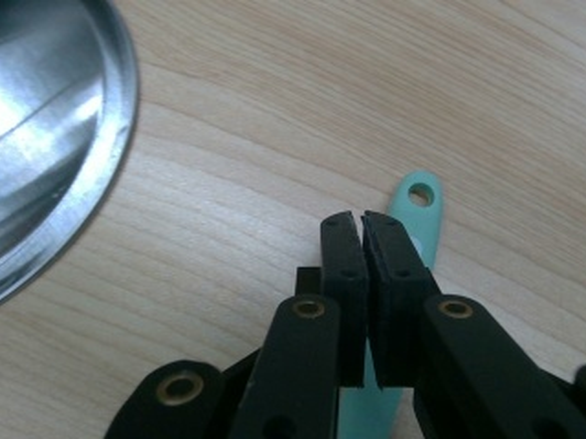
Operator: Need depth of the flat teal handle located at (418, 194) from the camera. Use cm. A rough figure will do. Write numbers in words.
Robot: twelve centimetres
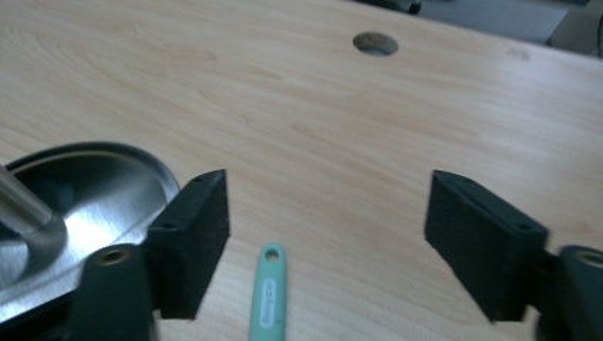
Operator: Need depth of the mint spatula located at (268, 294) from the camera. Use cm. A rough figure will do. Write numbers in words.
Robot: sixteen centimetres
